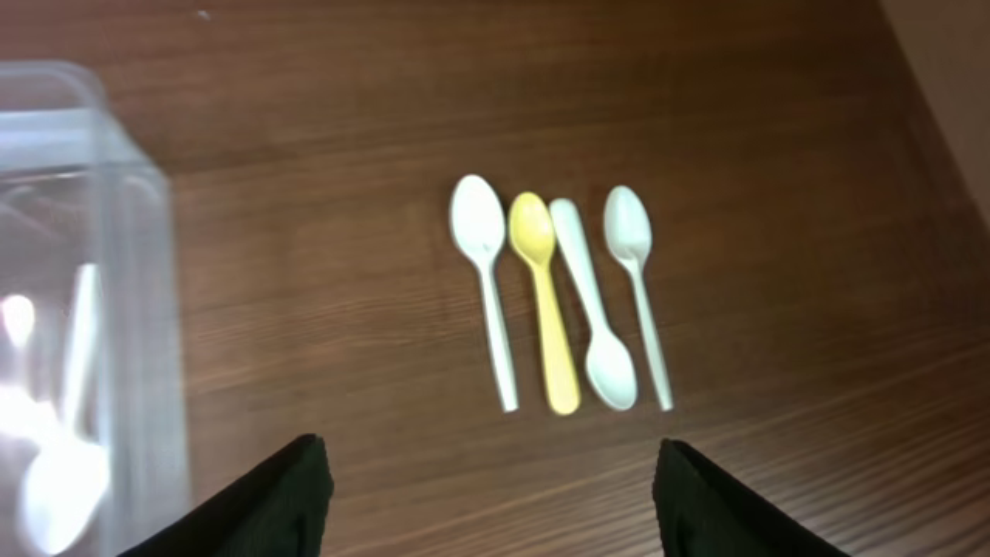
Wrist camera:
Q1. To hold on to the part of the container at pixel (90, 372) with a single half-width crop, which side should I cut away, right or left?
A1. right

Q2. One statement says the container at pixel (90, 372) is right of the image centre; another says it is left. Which should be accepted, the first or the second?
A2. the second

